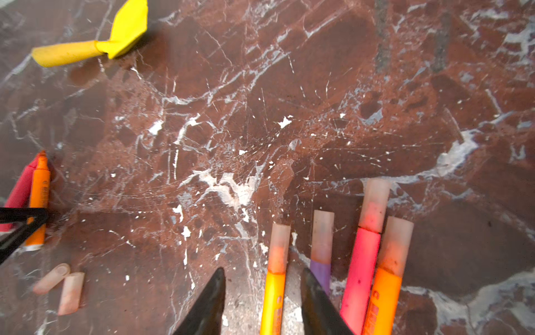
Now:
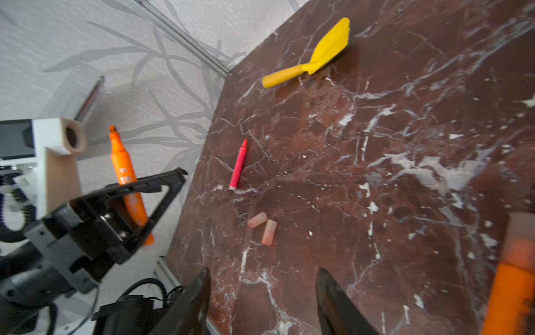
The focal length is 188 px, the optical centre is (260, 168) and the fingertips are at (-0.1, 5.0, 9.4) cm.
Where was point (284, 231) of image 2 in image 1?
[95, 284]
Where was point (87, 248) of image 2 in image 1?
out of view
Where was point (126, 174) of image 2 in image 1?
out of view
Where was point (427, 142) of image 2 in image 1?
[224, 158]
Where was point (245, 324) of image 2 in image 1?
out of view
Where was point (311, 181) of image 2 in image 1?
[123, 208]
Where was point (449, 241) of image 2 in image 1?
[242, 255]
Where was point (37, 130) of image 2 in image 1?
out of view
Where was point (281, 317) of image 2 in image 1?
out of view
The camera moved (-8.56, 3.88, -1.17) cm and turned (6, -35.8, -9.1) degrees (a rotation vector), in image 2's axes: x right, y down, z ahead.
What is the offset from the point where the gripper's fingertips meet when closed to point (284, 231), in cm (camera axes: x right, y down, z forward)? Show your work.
In image 1: (95, 284)
Lens distortion: small
Without the rotation = (95, 284) rotated by (-6, 35.8, 9.1) degrees = (225, 262)
Parallax in x = 225 - 284 = -59 px
Pixels from centre = 225 - 260 = -35 px
Depth = (focal length * move right - pixels from centre * move ahead) / parallax = (188 * (-8.56) - (-35) * (-1.17)) / (-59) = (-1609.28 - 40.95) / (-59) = -1650.23 / (-59) = 28.0 cm
Right of the camera ~ 3.5 cm
Down from the camera ~ 8.7 cm
Offset = (right, down, depth) - fingertips = (3.5, 8.7, 28.0) - (-0.1, 5.0, 9.4) = (3.6, 3.7, 18.6) cm
Would closing now pinch that exact spot? no
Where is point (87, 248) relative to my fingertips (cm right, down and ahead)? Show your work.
In image 1: out of view, so can't triangulate
Estimated depth ~ 13.9 cm
Right of the camera ~ -12.8 cm
Down from the camera ~ 5.4 cm
Offset = (right, down, depth) - fingertips = (-12.8, 5.4, 13.9) - (-0.1, 5.0, 9.4) = (-12.7, 0.4, 4.5) cm
Would closing now pinch that exact spot? no
